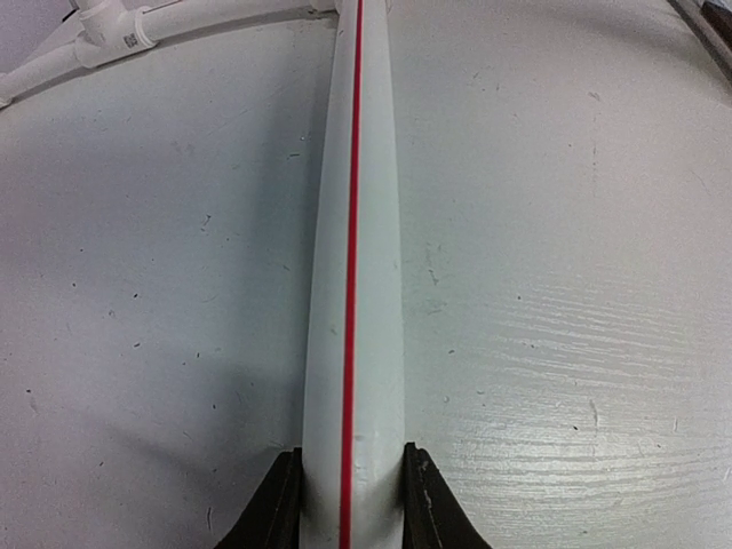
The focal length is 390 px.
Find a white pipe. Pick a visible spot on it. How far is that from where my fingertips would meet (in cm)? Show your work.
Where the fingertips would meet: at (357, 464), depth ≈ 9.4 cm
White pipe: at (359, 517), depth ≈ 7.6 cm
Ahead = object depth − fingertip depth = 7.6 − 9.4 = -1.8 cm
Right of the fingertips ≈ 0.0 cm
Down from the fingertips ≈ 0.5 cm
Straight-line distance = √(ahead² + right² + down²) = √((-1.8)² + 0.0² + 0.5²) = 1.9 cm
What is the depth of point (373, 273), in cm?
11.4
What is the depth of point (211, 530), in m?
0.094
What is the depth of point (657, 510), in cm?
8.0
